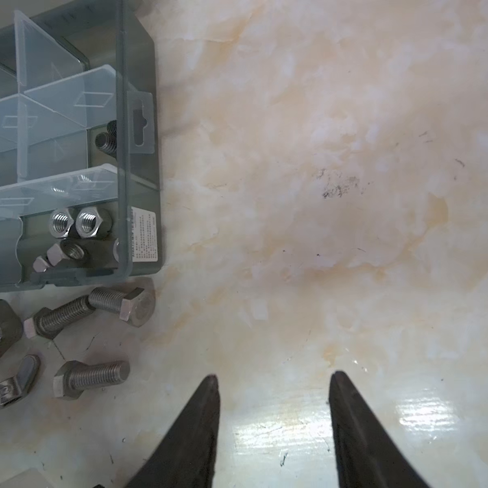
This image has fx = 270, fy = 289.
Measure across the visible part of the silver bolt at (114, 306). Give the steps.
Physical size ≈ 5.0 cm
Edges: (93, 306), (154, 307)
Size in the image = √((154 − 93)² + (307 − 306)²) = 61 px
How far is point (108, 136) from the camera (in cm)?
22.8
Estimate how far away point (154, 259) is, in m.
0.204
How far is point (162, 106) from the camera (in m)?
0.238
